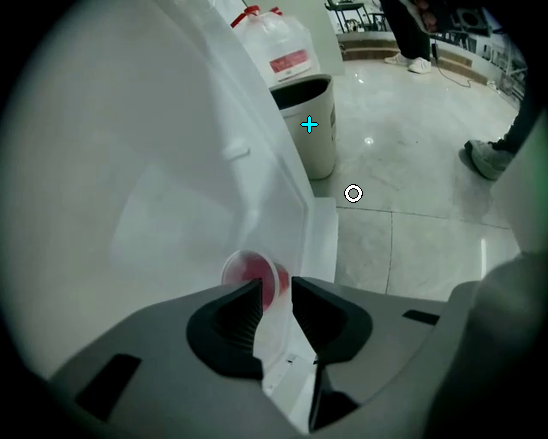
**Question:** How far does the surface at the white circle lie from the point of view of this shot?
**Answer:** around 10.5 in

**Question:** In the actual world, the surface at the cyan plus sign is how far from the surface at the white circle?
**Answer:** around 7.0 in

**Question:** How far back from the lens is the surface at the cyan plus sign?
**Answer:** around 7.0 in

